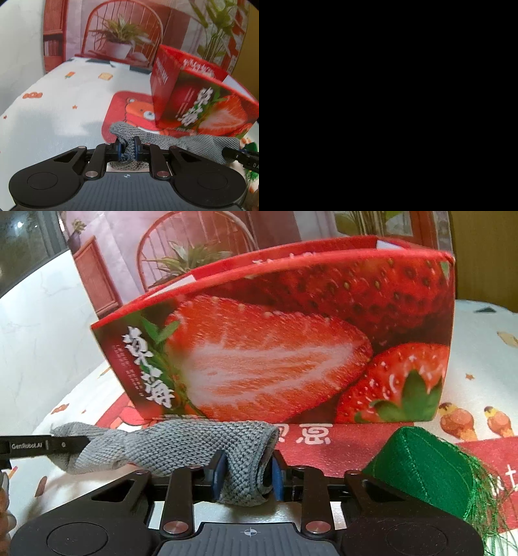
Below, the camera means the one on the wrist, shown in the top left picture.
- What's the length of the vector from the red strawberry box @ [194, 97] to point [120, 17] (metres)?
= 0.536
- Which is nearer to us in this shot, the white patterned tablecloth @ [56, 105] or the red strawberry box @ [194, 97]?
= red strawberry box
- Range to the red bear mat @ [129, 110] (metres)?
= 0.259
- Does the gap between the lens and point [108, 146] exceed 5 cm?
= Yes
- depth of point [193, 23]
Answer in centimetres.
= 42.4
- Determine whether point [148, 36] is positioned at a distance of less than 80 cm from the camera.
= Yes
